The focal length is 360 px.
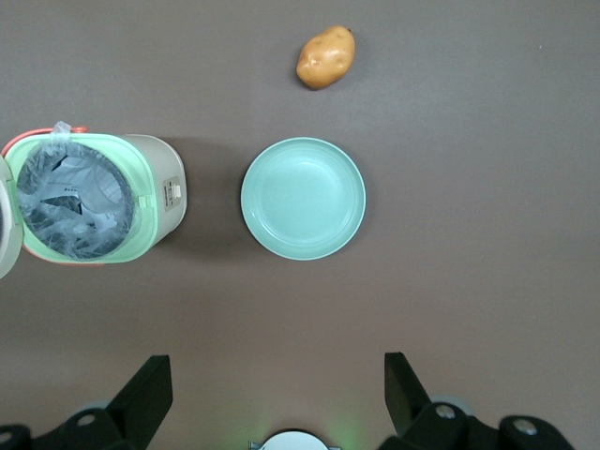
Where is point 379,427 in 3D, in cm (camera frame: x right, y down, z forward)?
(14.9, 39.8, 70.9)

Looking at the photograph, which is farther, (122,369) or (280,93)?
(122,369)

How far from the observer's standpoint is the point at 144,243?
0.45 meters

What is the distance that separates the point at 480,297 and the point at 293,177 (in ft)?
1.29

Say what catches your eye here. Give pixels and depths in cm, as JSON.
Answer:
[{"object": "open cooker", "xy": [89, 201], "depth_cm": 42.5}]

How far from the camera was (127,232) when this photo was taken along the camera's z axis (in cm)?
43.4

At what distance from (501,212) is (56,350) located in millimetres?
844

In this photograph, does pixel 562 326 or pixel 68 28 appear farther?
pixel 562 326

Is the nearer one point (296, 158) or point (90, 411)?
point (90, 411)

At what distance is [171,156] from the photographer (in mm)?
530

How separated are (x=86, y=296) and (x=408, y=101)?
2.134ft

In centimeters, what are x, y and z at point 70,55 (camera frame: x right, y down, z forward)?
(-36.0, -26.3, 55.2)

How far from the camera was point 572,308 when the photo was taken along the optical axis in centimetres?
64.0

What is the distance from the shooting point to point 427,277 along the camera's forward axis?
629mm

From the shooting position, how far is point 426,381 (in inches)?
26.81

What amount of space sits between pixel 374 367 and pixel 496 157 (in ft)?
1.40

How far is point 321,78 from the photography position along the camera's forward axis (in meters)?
0.51

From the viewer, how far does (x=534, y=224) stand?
1.978 ft
